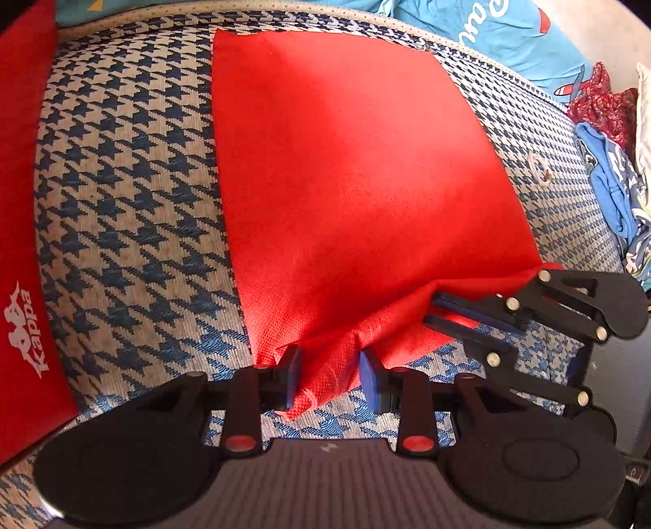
In camera coordinates, the surface at (506, 274) has a depth of 21.8 centimeters.
Comparing how far the surface at (272, 184) and the surface at (335, 40) are from the camera, the farther is the surface at (335, 40).
Between the surface at (418, 335) and the surface at (545, 143), the one more in the foreground is the surface at (418, 335).
Comparing the surface at (82, 158) with the surface at (433, 73), the nearer to the camera is the surface at (82, 158).
